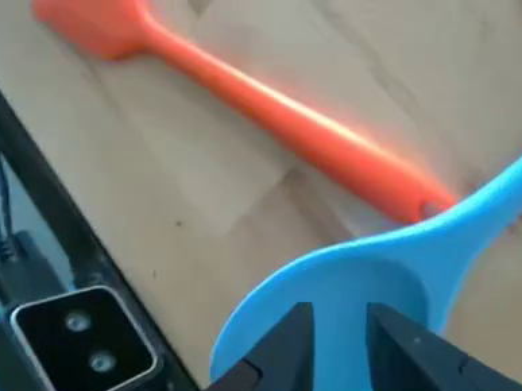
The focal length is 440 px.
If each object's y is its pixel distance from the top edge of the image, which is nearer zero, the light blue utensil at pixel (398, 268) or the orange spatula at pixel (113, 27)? The orange spatula.
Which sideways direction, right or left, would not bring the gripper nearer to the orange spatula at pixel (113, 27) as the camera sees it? Right.
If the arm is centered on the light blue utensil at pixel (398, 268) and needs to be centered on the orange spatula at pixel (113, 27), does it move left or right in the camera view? Left.
